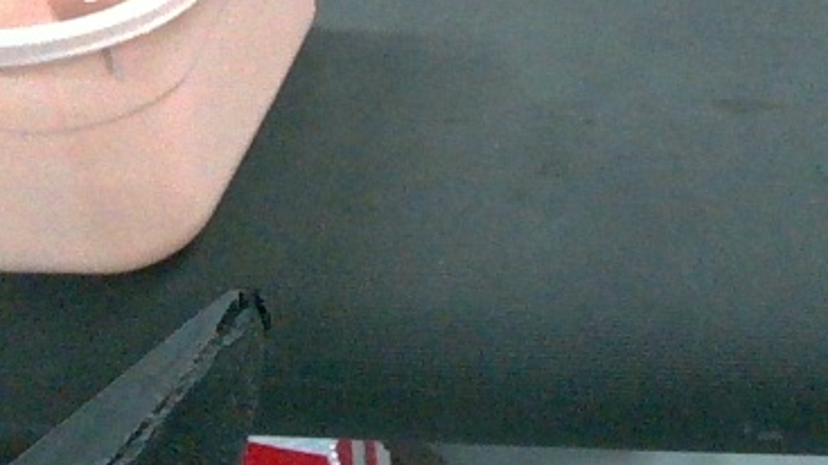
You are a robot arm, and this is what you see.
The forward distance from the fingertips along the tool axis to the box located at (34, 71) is 228 millimeters.
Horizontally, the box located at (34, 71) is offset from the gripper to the left.
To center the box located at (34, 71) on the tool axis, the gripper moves 203 millimeters to the left and 87 millimeters down.
